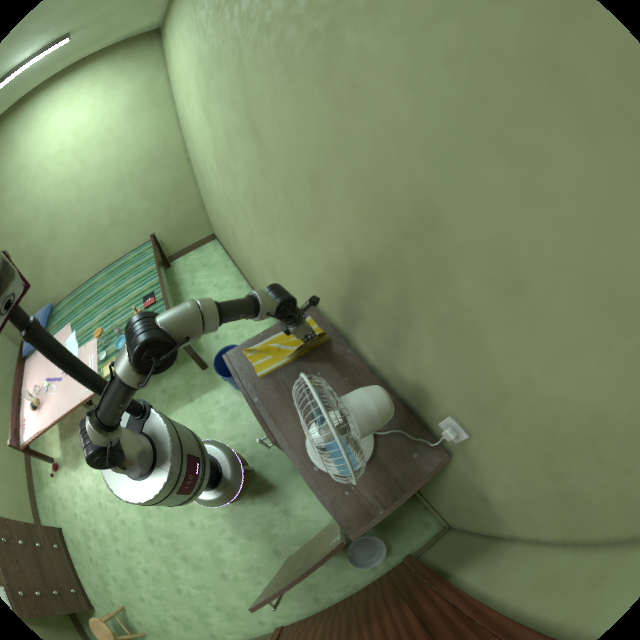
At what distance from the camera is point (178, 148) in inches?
73.19

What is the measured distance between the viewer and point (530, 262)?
0.255 m

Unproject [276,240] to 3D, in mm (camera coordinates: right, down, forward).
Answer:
(-190, -347, 1065)

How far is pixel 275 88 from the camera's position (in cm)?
47.2

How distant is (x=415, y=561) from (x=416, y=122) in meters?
1.680

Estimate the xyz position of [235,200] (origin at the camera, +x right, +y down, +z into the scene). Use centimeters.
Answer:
(-48.9, -69.1, 131.0)

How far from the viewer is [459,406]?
54.2 cm

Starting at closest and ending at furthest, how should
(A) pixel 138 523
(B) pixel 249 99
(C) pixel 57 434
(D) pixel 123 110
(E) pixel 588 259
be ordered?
(E) pixel 588 259 → (B) pixel 249 99 → (A) pixel 138 523 → (D) pixel 123 110 → (C) pixel 57 434

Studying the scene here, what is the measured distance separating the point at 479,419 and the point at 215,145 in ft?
5.514

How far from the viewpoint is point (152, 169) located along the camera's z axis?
1.836 m

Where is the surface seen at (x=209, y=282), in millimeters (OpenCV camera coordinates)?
(-1108, -376, 2377)

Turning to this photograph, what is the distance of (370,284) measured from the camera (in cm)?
63.6

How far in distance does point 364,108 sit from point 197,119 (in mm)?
1533

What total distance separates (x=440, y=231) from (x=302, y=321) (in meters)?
0.447

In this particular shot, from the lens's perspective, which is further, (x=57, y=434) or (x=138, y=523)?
(x=57, y=434)

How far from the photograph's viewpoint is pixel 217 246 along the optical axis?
2.753 m

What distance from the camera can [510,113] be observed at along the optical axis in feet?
0.544

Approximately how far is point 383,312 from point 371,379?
303 millimetres

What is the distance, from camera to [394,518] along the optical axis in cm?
112.4

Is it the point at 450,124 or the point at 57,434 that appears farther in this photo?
the point at 57,434

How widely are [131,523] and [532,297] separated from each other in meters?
2.311

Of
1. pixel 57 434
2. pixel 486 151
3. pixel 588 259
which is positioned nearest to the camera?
pixel 588 259

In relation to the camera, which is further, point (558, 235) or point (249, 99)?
point (249, 99)
